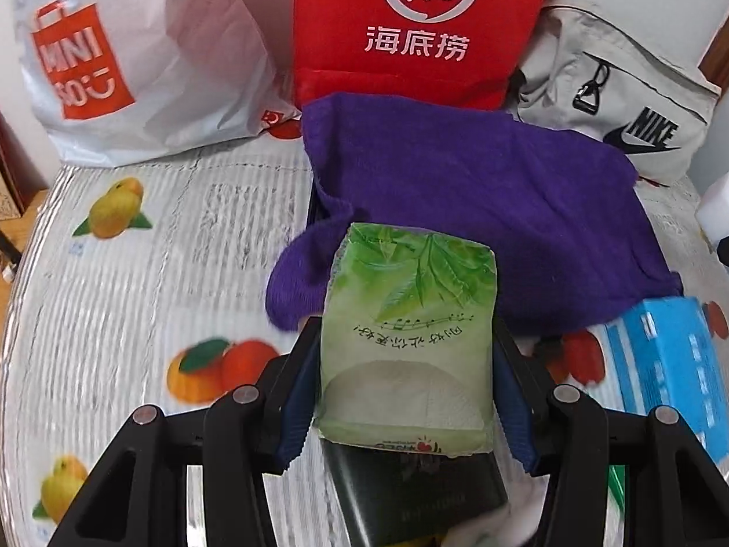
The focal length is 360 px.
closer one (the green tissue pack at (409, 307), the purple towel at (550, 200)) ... green tissue pack
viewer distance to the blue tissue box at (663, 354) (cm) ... 20.2
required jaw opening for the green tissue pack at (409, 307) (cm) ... 5.1
